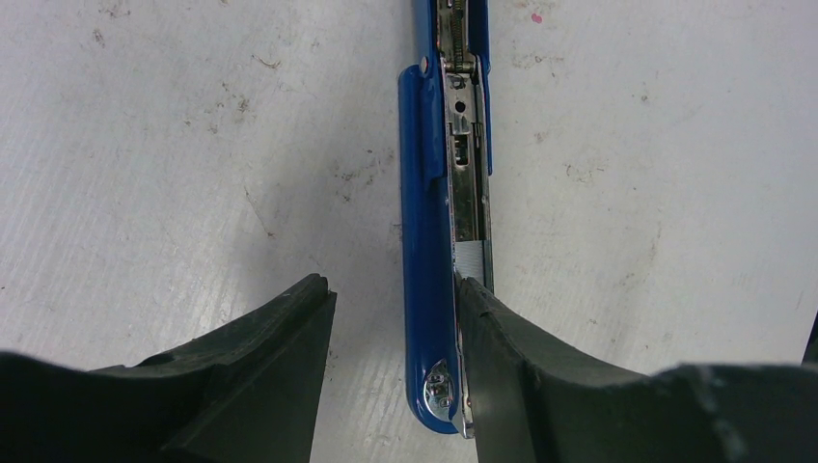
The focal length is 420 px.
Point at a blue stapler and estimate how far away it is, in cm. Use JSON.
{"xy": [444, 84], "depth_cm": 15.1}
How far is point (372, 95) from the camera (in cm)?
17.0
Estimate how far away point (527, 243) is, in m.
0.19
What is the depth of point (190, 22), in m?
0.15
